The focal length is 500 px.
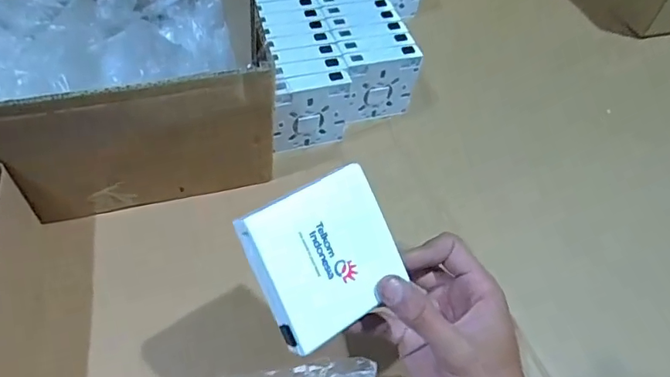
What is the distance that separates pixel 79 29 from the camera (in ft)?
1.602

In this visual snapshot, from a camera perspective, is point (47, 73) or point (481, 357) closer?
point (481, 357)

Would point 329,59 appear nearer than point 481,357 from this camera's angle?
No

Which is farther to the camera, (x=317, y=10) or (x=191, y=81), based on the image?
(x=317, y=10)

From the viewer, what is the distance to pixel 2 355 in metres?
0.358

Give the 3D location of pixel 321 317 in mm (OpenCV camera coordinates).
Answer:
(-8, 74, 285)

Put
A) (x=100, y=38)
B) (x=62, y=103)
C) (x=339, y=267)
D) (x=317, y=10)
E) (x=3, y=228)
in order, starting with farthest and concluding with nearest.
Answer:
(x=317, y=10) → (x=100, y=38) → (x=3, y=228) → (x=62, y=103) → (x=339, y=267)

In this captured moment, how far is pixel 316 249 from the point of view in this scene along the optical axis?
0.289 meters

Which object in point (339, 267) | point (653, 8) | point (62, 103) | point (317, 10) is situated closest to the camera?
point (339, 267)

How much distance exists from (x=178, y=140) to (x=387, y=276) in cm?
22.9

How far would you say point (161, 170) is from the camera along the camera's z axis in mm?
449

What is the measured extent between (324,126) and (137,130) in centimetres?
19.9

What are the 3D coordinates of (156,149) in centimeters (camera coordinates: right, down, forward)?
(-15.7, -3.4, 42.7)

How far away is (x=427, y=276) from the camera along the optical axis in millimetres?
350

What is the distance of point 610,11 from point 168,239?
0.715 metres

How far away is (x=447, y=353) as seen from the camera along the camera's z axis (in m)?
0.294

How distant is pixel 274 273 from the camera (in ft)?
0.901

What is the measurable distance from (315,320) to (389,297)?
1.93 inches

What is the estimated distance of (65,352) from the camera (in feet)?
1.245

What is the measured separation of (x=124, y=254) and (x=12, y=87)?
17.1 cm

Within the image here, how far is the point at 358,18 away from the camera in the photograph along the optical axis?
55.0 cm

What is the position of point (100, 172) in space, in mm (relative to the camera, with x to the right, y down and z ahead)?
(-204, -14, 422)

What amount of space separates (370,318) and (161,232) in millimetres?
240
